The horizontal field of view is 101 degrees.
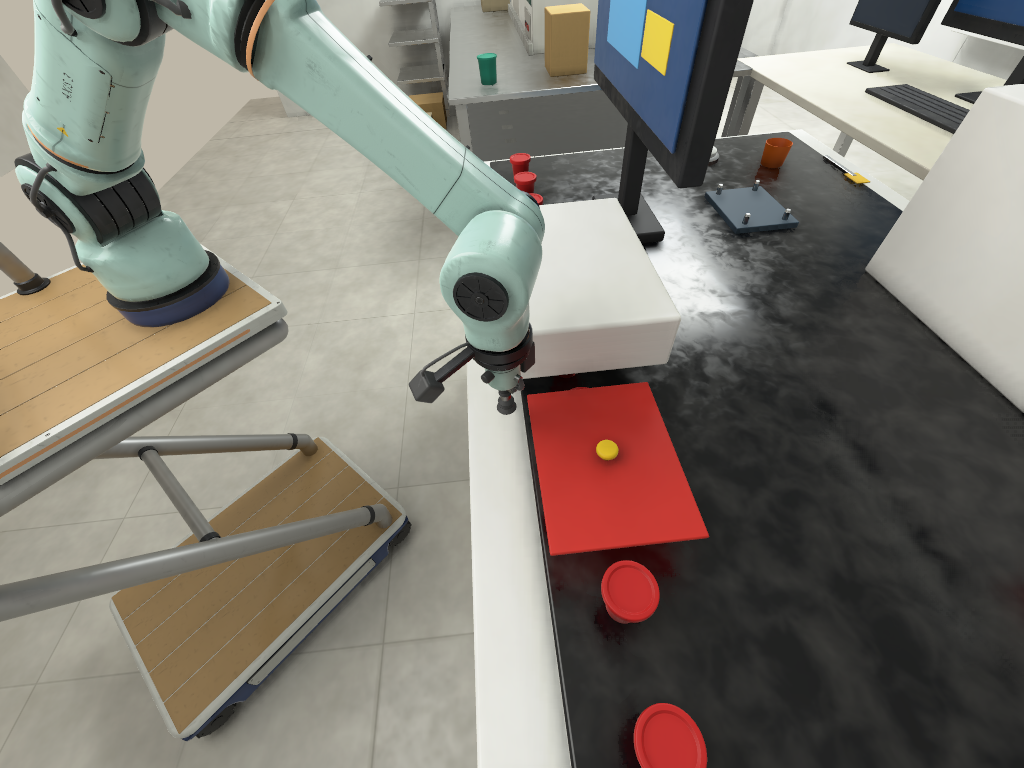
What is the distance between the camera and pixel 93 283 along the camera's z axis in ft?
2.61

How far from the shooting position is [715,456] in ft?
1.93

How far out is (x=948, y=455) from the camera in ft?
1.86

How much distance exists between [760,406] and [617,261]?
0.31m

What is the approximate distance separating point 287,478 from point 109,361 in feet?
2.92

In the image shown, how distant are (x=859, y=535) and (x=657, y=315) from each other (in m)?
0.35

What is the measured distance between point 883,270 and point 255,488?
1.78 meters

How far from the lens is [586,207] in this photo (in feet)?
2.46

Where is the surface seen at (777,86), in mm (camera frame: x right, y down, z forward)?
(1252, -1403, 2001)

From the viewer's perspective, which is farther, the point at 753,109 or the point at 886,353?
the point at 753,109

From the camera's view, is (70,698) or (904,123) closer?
(70,698)

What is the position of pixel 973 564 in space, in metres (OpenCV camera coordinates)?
(0.521, 0.204, 0.479)

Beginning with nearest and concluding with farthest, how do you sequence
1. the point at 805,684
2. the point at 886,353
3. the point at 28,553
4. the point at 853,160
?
the point at 805,684 < the point at 886,353 < the point at 28,553 < the point at 853,160

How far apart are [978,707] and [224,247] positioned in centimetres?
353.6

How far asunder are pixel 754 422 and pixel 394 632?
3.807ft

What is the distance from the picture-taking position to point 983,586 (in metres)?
0.46

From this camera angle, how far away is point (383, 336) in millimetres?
2111

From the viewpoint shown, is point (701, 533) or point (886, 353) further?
point (886, 353)

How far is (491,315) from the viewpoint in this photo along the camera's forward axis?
0.37m

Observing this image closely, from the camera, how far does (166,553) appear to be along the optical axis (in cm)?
79.9

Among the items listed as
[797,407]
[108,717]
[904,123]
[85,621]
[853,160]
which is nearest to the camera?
[797,407]

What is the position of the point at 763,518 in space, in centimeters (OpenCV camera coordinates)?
(31.3, 16.7, 52.7)

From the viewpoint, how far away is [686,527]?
45.6cm
